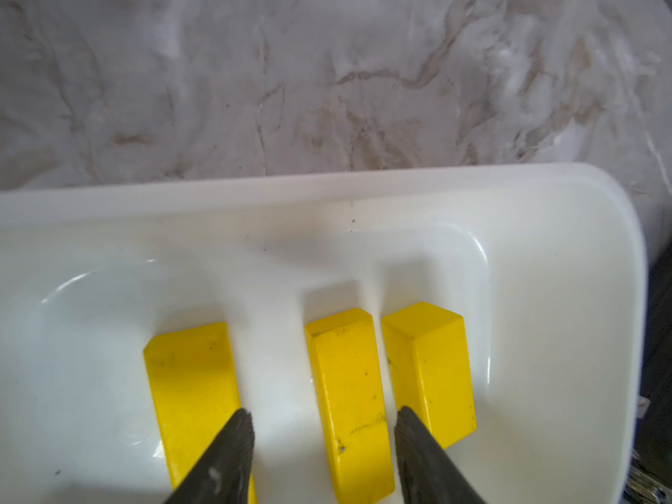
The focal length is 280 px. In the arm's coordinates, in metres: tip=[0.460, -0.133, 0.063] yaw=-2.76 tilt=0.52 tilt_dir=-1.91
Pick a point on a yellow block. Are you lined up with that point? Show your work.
Yellow block: pixel (423, 331)
Where the gripper would land: (297, 371)
Error right in the image ~ 0.050 m
Error up in the image ~ 0.020 m
Image right, in the arm's axes = (cos(yaw), sin(yaw)) = (cos(-2.76), sin(-2.76)) = (-0.928, -0.372)
Image up, in the arm's axes = (-sin(yaw), cos(yaw)) = (0.372, -0.928)
Move = error right * image right + error up * image up = 0.050 * (-0.928, -0.372) + 0.020 * (0.372, -0.928) = (-0.039, -0.037) m
New position = tip + move = (0.460, -0.133) + (-0.039, -0.037) = (0.421, -0.170) m
Distance to move = sqrt((-0.039)**2 + (-0.037)**2) = 0.054 m
Lined up (within 0.02 m)? 0.054 >= 0.02, so no
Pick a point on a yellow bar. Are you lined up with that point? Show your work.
Yellow bar: pixel (188, 358)
Where the gripper would land: (297, 371)
Error right in the image ~ -0.044 m
Error up in the image ~ 0.018 m
Image right, in the arm's axes = (cos(yaw), sin(yaw)) = (cos(-2.76), sin(-2.76)) = (-0.928, -0.372)
Image up, in the arm's axes = (-sin(yaw), cos(yaw)) = (0.372, -0.928)
Move = error right * image right + error up * image up = -0.044 * (-0.928, -0.372) + 0.018 * (0.372, -0.928) = (0.048, 0.000) m
New position = tip + move = (0.460, -0.133) + (0.048, 0.000) = (0.508, -0.133) m
Distance to move = sqrt(0.048**2 + 0.000**2) = 0.048 m
Lined up (within 0.02 m)? 0.048 >= 0.02, so no
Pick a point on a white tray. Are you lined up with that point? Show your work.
White tray: pixel (57, 286)
Where the gripper would land: (297, 371)
Error right in the image ~ -0.086 m
Error up in the image ~ 0.042 m
Image right, in the arm's axes = (cos(yaw), sin(yaw)) = (cos(-2.76), sin(-2.76)) = (-0.928, -0.372)
Image up, in the arm's axes = (-sin(yaw), cos(yaw)) = (0.372, -0.928)
Move = error right * image right + error up * image up = -0.086 * (-0.928, -0.372) + 0.042 * (0.372, -0.928) = (0.095, -0.007) m
New position = tip + move = (0.460, -0.133) + (0.095, -0.007) = (0.555, -0.140) m
Distance to move = sqrt(0.095**2 + (-0.007)**2) = 0.095 m
Lined up (within 0.02 m)? 0.095 >= 0.02, so no
